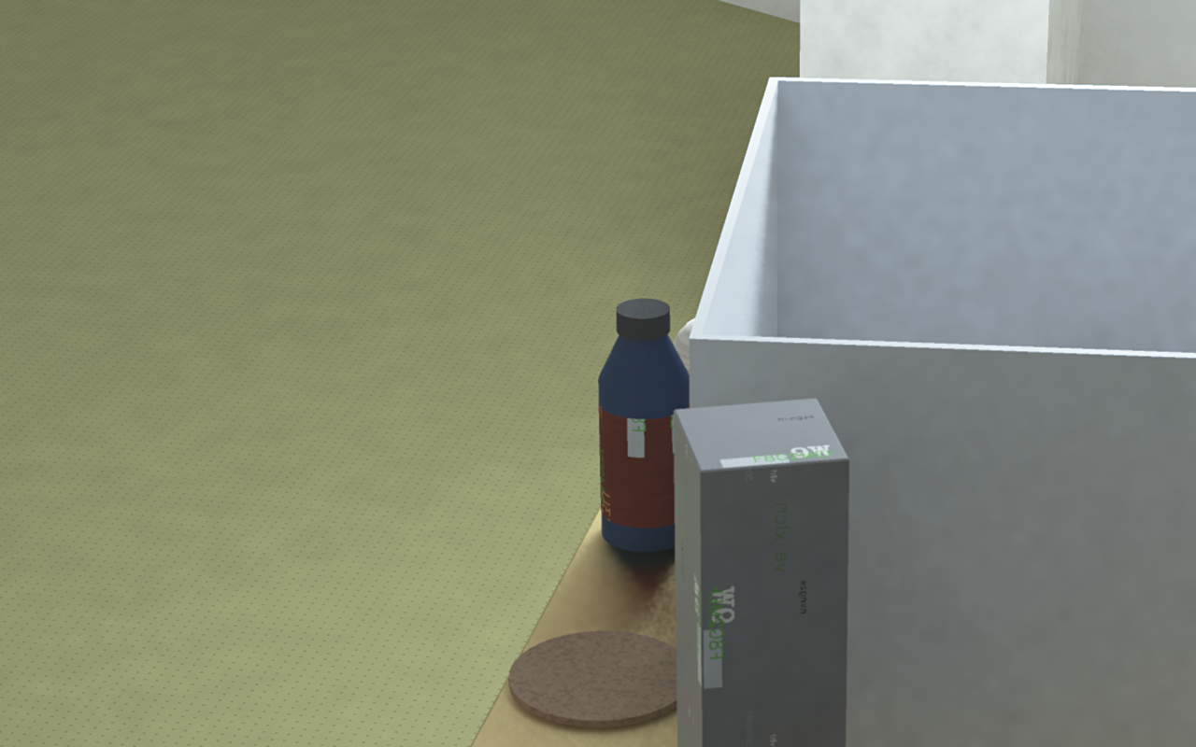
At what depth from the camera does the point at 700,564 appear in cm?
136.3

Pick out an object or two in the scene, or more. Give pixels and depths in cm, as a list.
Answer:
- coaster (596, 679): 161.3 cm

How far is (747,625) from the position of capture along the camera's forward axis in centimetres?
137.7

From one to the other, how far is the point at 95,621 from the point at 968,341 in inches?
67.19

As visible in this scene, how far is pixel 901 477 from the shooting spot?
148.4cm

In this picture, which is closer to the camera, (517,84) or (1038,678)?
(1038,678)

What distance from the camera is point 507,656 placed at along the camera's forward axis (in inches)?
129.15

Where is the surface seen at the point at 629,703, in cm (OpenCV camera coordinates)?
(1.6, 16.9, 158.9)

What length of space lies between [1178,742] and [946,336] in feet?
1.373

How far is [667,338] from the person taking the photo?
1.727 metres

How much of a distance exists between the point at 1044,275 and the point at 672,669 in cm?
38.7

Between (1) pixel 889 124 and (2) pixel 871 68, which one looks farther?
(2) pixel 871 68

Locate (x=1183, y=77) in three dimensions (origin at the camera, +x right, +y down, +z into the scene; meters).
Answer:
(0.894, -0.452, 4.754)

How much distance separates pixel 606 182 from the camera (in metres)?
4.623

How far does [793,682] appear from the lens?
1.392m

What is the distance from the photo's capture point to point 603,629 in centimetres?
167.1

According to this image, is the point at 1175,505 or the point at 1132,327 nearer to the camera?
the point at 1175,505

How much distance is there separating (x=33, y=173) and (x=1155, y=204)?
10.260ft
